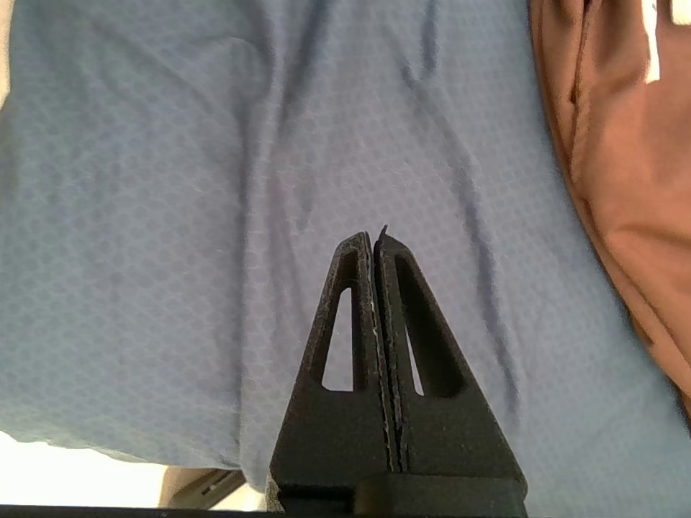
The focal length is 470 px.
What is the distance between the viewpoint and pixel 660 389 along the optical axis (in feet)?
1.014

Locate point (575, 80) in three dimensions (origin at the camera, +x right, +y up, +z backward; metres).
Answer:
(0.116, 0.091, -0.241)

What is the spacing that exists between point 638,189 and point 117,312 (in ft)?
0.936

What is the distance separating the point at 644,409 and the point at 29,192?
1.230 feet

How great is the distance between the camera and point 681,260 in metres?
0.285

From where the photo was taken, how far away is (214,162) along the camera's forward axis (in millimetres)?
208

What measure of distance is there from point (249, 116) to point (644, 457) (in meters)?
0.333

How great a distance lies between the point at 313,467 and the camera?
70 millimetres

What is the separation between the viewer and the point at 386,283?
100 millimetres

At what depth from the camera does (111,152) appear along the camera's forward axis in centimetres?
20.8

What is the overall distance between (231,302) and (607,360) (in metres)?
0.230

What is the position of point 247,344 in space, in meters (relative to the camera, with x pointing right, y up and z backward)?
(-0.045, -0.038, -0.209)

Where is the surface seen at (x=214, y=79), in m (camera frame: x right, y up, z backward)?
(-0.058, 0.080, -0.207)

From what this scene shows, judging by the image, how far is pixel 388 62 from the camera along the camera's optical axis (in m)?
0.219

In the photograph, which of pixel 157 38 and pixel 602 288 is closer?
pixel 157 38

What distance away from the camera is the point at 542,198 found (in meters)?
0.260

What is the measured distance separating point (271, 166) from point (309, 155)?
0.018m

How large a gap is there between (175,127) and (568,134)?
0.650 feet

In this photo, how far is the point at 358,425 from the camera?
0.251ft
